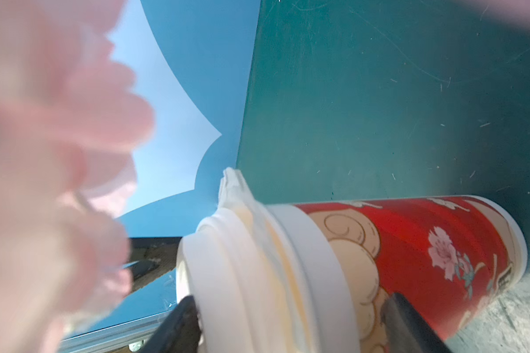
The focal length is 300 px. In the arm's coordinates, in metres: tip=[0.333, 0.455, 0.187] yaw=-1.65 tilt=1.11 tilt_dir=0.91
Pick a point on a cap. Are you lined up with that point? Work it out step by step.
Cap: pixel (227, 288)
Where the gripper would land, going straight down: (284, 323)
Gap right in the picture ~ -0.001 m
Gap up in the picture ~ 0.014 m
Picture right, in the arm's axes = (cos(yaw), sin(yaw)) = (cos(-1.65), sin(-1.65)) = (-0.079, -0.997)
Picture up, in the arm's axes = (-sin(yaw), cos(yaw)) = (0.997, -0.079)
Move = gap right * picture right + gap up * picture up = -0.001 * (-0.079, -0.997) + 0.014 * (0.997, -0.079) = (0.014, 0.000) m
New position = tip + move = (0.333, 0.455) + (0.014, 0.000) = (0.347, 0.455) m
Length of the move = sqrt(0.014**2 + 0.000**2) = 0.014 m
Lined up (within 0.02 m)? 0.014 < 0.02, so yes
